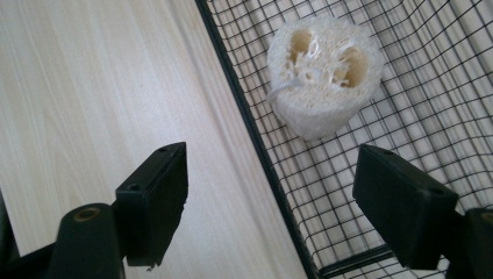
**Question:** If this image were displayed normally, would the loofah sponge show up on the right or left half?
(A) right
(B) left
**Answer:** (A) right

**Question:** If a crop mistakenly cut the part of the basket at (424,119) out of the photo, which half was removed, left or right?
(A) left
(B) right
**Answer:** (B) right

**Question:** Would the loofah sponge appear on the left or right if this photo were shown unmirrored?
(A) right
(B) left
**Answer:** (A) right

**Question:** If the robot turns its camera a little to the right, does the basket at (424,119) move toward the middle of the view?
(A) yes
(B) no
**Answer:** (A) yes

